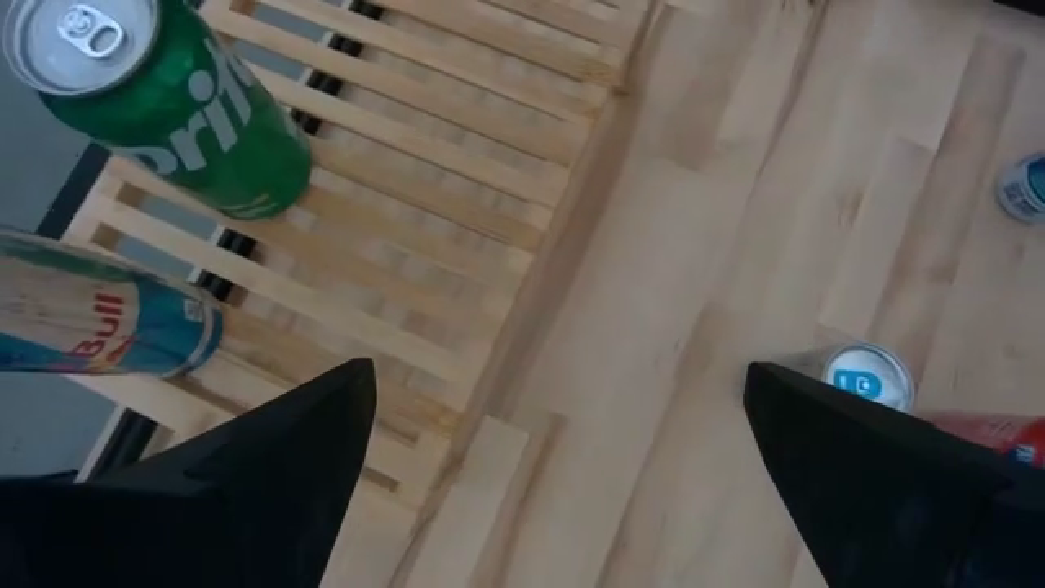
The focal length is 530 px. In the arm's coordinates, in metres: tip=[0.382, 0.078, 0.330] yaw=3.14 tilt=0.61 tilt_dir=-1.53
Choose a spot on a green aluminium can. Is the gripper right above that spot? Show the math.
Green aluminium can: at (128, 67)
Spot straight below the gripper: (552, 427)
Gap right in the picture ≈ -0.147 m
Gap up in the picture ≈ 0.114 m
Picture right, in the arm's axes = (cos(yaw), sin(yaw)) = (cos(3.14), sin(3.14)) = (-1.000, 0.002)
Picture up, in the arm's axes = (-sin(yaw), cos(yaw)) = (-0.002, -1.000)
Move = gap right · picture right + gap up · picture up = -0.147 · (-1.000, 0.002) + 0.114 · (-0.002, -1.000) = (0.147, -0.114) m
Goal = tip + move = (0.382, 0.078) + (0.147, -0.114) = (0.529, -0.036) m
Distance to move = √(0.147² + (-0.114)²) = 0.186 m
Lined up (within 0.02 m)? 0.186 ≥ 0.02, so no
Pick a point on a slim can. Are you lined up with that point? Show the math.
Slim can: at (95, 317)
Spot straight below the gripper: (552, 427)
Gap right in the picture ≈ -0.179 m
Gap up in the picture ≈ 0.036 m
Picture right, in the arm's axes = (cos(yaw), sin(yaw)) = (cos(3.14), sin(3.14)) = (-1.000, 0.002)
Picture up, in the arm's axes = (-sin(yaw), cos(yaw)) = (-0.002, -1.000)
Move = gap right · picture right + gap up · picture up = -0.179 · (-1.000, 0.002) + 0.036 · (-0.002, -1.000) = (0.179, -0.036) m
Goal = tip + move = (0.382, 0.078) + (0.179, -0.036) = (0.561, 0.042) m
Distance to move = √(0.179² + (-0.036)²) = 0.183 m
Lined up (within 0.02 m)? 0.183 ≥ 0.02, so no
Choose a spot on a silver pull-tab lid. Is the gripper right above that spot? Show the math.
Silver pull-tab lid: at (88, 30)
Spot straight below the gripper: (552, 427)
Gap right in the picture ≈ -0.161 m
Gap up in the picture ≈ 0.128 m
Picture right, in the arm's axes = (cos(yaw), sin(yaw)) = (cos(3.14), sin(3.14)) = (-1.000, 0.002)
Picture up, in the arm's axes = (-sin(yaw), cos(yaw)) = (-0.002, -1.000)
Move = gap right · picture right + gap up · picture up = -0.161 · (-1.000, 0.002) + 0.128 · (-0.002, -1.000) = (0.161, -0.128) m
Goal = tip + move = (0.382, 0.078) + (0.161, -0.128) = (0.543, -0.050) m
Distance to move = √(0.161² + (-0.128)²) = 0.206 m
Lined up (within 0.02 m)? 0.206 ≥ 0.02, so no
